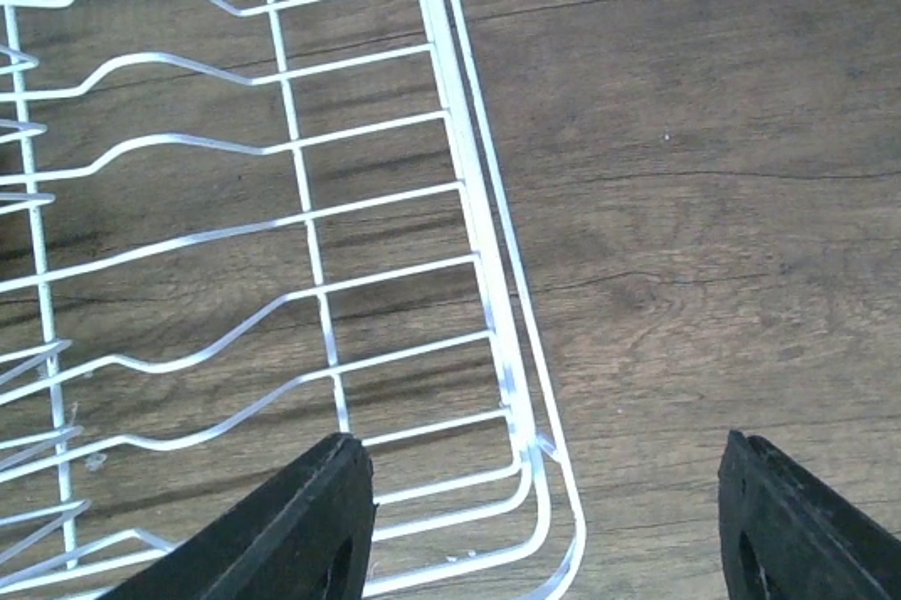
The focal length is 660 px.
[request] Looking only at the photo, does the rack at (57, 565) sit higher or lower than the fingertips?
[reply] lower
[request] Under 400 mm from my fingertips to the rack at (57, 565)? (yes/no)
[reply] yes
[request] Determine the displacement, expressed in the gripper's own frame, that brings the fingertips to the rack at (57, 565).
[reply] left 192 mm, down 155 mm, forward 105 mm
